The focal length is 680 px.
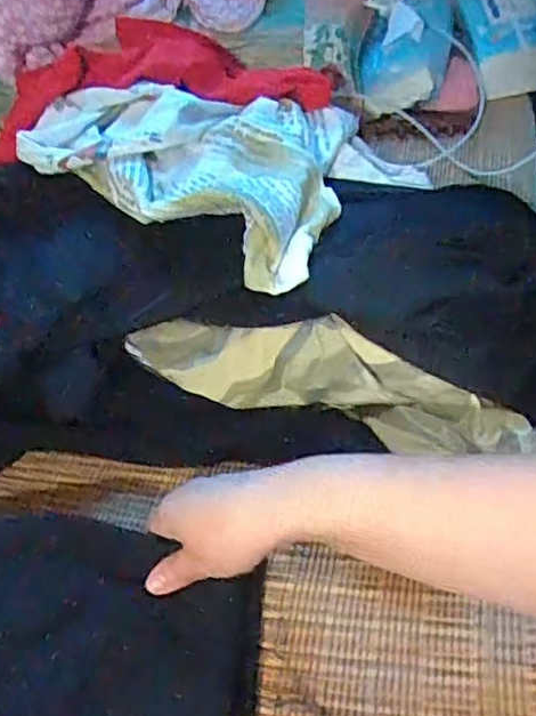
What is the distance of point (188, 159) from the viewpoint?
1.955ft

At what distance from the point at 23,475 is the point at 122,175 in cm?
26.0

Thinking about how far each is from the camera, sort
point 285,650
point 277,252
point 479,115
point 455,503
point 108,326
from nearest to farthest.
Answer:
point 455,503, point 285,650, point 277,252, point 108,326, point 479,115

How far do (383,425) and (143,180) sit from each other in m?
0.28

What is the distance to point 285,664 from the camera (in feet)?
1.34

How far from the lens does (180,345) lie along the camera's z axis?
0.52 m

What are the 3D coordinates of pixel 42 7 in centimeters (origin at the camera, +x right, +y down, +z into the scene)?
(-25.3, -39.3, 75.2)

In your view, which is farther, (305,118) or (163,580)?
(305,118)

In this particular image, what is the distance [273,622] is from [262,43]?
2.106 feet

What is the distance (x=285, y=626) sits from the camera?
1.385 ft

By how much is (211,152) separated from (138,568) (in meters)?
0.35

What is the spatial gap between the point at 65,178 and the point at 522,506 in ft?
1.57

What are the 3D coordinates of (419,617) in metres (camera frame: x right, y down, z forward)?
(0.088, 0.152, 0.408)

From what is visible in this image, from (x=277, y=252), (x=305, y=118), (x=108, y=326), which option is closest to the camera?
(x=277, y=252)

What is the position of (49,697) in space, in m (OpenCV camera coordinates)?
(-0.124, 0.191, 0.390)

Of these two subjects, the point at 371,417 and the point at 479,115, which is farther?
the point at 479,115

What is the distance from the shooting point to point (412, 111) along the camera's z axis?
0.79 m

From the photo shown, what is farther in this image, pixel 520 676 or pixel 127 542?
pixel 127 542

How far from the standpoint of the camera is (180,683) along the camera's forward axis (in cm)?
39.7

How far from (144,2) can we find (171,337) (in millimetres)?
519

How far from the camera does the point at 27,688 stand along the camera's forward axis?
1.288ft

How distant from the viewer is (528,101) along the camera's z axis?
2.651 ft

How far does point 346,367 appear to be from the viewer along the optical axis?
46.6 centimetres
